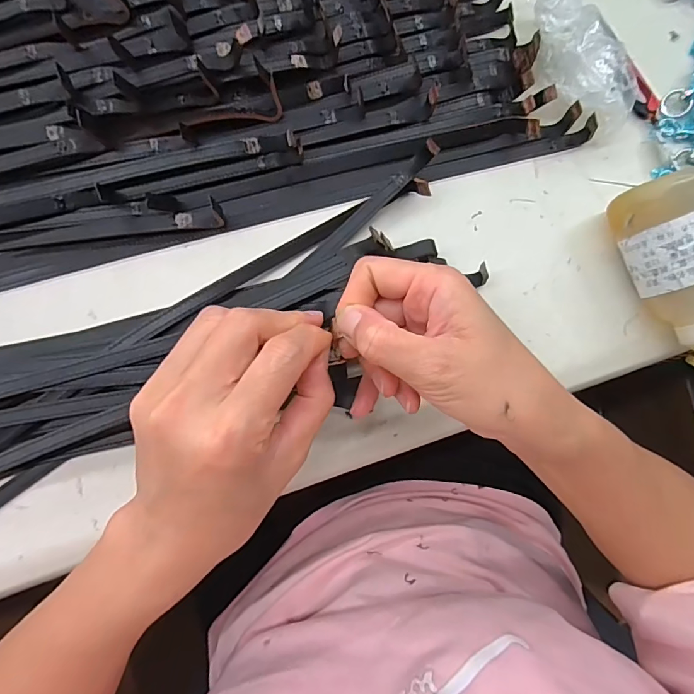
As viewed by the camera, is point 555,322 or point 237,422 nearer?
point 237,422

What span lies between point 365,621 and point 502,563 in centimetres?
13.1

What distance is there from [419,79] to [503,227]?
0.437ft

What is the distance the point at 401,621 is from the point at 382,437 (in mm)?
117

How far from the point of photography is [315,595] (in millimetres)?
360

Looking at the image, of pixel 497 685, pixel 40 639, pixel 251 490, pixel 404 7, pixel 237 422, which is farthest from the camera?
pixel 404 7

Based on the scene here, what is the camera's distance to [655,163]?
1.120ft

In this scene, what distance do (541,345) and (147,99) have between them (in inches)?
13.43

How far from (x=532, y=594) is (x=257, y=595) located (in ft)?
0.766

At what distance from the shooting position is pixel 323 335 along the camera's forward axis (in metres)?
0.213

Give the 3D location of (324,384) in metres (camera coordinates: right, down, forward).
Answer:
(-0.010, 0.019, 0.222)

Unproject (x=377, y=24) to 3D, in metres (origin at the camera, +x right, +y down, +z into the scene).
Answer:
(0.025, -0.260, 0.348)

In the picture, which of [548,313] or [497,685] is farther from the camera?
[548,313]

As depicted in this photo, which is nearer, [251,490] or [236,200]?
[251,490]

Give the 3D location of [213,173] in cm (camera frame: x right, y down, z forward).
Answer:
(-9.8, -12.9, 33.2)

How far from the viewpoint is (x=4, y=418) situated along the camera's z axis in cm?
29.9

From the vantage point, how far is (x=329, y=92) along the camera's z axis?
338mm

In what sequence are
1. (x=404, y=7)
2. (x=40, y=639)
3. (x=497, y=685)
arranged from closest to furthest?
(x=497, y=685) < (x=40, y=639) < (x=404, y=7)

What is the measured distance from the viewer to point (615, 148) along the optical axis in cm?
34.6

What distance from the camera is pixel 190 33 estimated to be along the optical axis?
32.8 centimetres

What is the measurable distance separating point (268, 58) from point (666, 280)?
331 millimetres

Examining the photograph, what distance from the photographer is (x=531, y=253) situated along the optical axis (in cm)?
33.4

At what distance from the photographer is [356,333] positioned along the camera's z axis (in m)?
0.207
